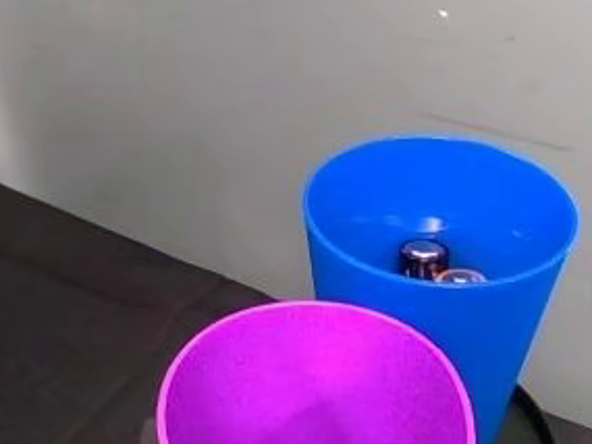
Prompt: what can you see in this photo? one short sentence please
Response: a blue cup with a couple of small shiny things inside, a bright purple-pink cup, a grey wall and a dark surface.

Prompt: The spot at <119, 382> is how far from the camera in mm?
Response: 382 mm

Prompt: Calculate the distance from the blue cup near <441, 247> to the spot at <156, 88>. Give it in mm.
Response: 633 mm

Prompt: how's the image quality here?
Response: a bit soft and low-res

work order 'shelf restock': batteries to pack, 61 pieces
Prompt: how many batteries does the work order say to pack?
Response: 61 pieces

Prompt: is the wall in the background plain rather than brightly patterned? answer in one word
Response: yes

